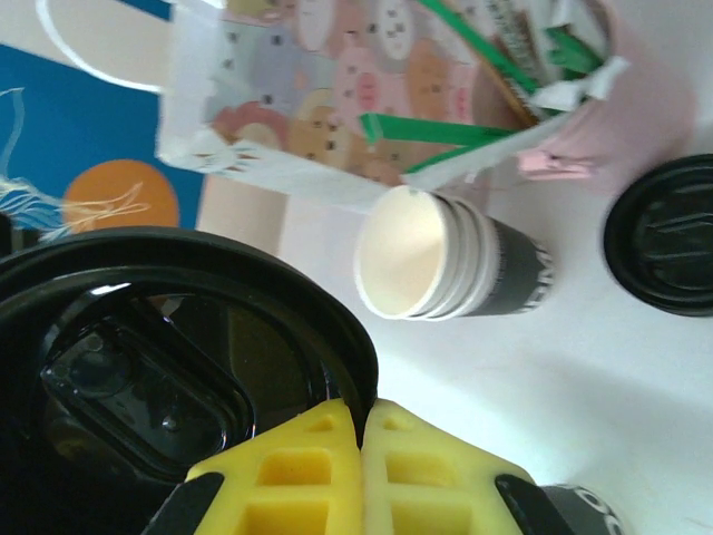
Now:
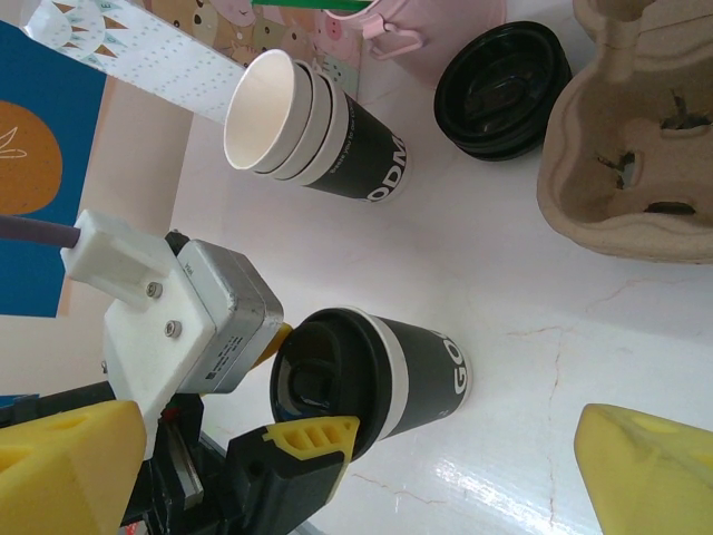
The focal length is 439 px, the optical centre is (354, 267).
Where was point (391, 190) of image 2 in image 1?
[533, 308]
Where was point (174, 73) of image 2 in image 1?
[300, 183]
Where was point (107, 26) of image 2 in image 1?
[240, 157]
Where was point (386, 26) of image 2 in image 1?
[549, 163]
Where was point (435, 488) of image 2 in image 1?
out of view
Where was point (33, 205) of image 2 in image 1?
hidden
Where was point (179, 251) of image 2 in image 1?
moved
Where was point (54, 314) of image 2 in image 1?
hidden
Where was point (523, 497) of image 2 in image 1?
out of view
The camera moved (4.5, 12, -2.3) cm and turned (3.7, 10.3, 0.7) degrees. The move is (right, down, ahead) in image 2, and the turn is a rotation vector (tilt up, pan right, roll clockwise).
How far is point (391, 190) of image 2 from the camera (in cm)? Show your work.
In image 1: (533, 308)
Lens distortion: small
With the camera's turn undone = (533, 308) rotated by (-3.7, -10.3, -0.7) degrees = (448, 332)
Parallax in y = 332 - 190 = 142 px
Pixels from centre = 332 - 267 = 65 px
Depth = (focal length * move down - pixels from centre * move ahead) / parallax = (439 * 12 - 65 * (-2.3)) / 142 = (5268 - (-149.5)) / 142 = 5417.5 / 142 = 38.2 cm
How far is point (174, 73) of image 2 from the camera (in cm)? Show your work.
In image 1: (300, 183)
Lens distortion: small
With the camera's turn undone = (300, 183) rotated by (-3.7, -10.3, -0.7) degrees = (217, 211)
Parallax in y = 211 - 73 = 138 px
Pixels from centre = 211 - 267 = -56 px
Depth = (focal length * move down - pixels from centre * move ahead) / parallax = (439 * 12 - (-56) * (-2.3)) / 138 = (5268 - 128.8) / 138 = 5139.2 / 138 = 37.2 cm
